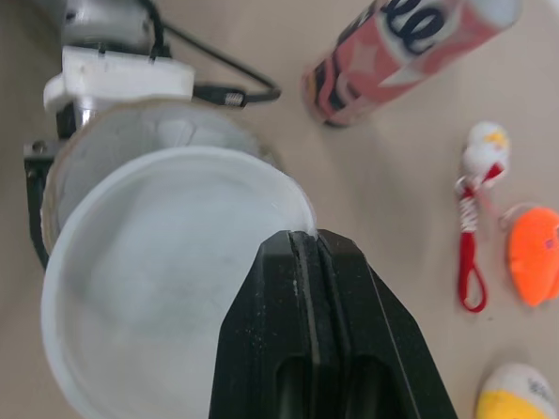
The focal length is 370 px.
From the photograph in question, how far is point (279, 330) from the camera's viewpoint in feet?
0.193

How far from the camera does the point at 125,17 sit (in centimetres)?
19.8

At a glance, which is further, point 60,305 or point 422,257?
point 422,257

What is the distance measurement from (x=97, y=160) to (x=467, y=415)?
379 mm

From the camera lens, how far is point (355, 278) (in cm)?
7.0

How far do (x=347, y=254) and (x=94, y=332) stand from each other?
6.2 cm

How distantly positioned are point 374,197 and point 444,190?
98 mm

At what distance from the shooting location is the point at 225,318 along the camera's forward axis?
0.066 meters

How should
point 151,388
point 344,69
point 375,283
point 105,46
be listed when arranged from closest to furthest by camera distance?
point 375,283 < point 151,388 < point 105,46 < point 344,69

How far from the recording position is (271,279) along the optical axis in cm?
6.8

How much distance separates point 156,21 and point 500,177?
35.4 cm

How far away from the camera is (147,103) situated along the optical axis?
0.118 metres

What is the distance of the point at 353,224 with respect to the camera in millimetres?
317

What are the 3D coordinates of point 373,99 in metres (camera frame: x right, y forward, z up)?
(0.069, 0.274, 0.082)

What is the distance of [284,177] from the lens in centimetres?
10.3

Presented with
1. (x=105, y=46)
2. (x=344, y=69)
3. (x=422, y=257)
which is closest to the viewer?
(x=105, y=46)

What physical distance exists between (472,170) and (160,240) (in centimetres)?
36.9

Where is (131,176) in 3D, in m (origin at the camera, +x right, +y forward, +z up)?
(-0.035, 0.087, 0.008)

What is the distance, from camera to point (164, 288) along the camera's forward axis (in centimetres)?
10.2

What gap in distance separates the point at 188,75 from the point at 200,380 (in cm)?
13.1

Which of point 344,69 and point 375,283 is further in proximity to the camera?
point 344,69

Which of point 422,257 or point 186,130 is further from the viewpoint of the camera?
point 422,257

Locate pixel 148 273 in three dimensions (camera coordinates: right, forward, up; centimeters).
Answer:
(-3.6, 10.0, -1.8)
